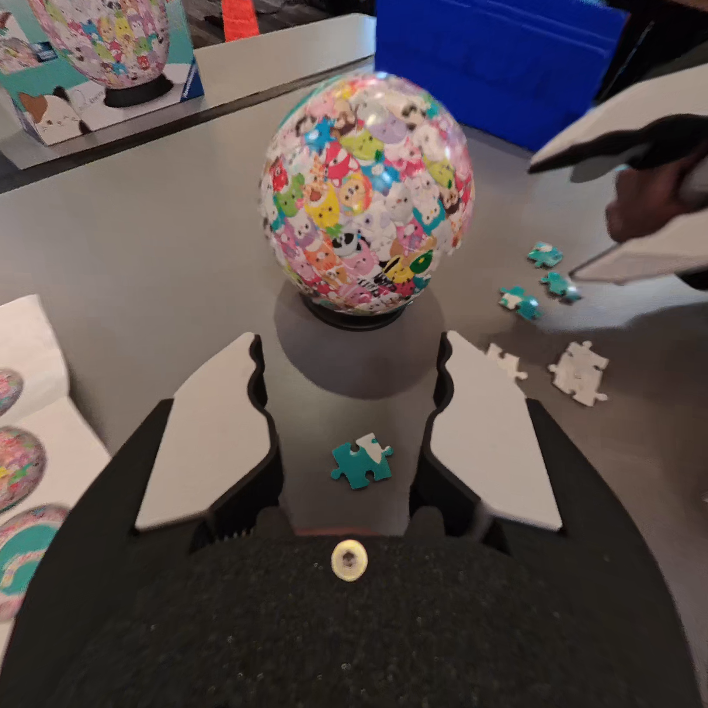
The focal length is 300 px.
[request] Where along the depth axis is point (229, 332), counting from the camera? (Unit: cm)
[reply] 21.6 centimeters from the camera.
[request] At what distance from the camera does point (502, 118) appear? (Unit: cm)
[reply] Looks like 38.7 centimeters.
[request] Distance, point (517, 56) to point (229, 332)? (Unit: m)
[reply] Estimated: 0.440 meters.
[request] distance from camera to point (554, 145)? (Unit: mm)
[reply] Point (554, 145) sits about 153 millimeters away.
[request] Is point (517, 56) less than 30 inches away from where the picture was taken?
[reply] yes
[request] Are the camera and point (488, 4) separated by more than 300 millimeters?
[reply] yes
